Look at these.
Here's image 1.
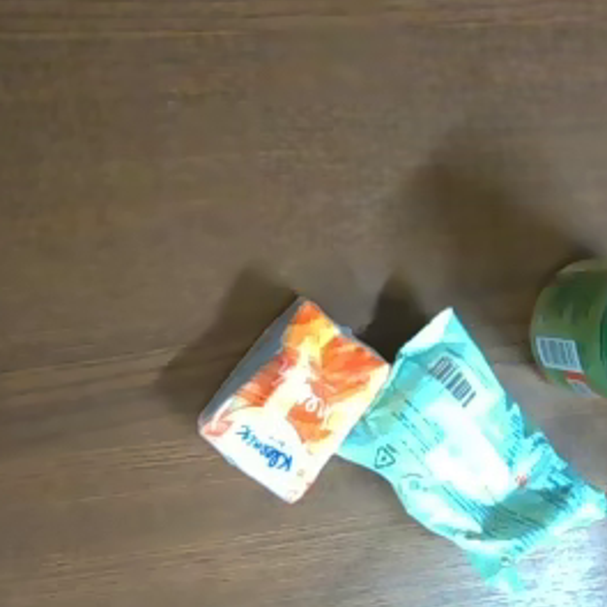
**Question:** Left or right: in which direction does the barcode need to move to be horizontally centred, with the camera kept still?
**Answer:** left

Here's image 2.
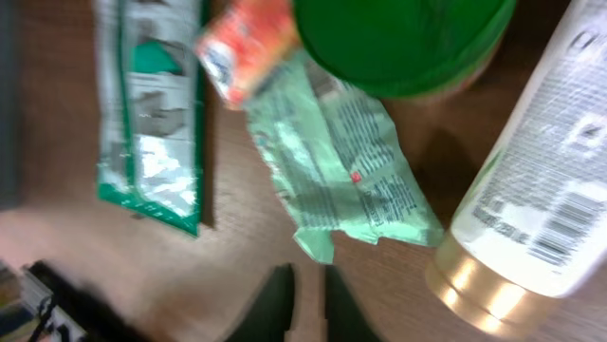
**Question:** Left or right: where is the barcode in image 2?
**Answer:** right

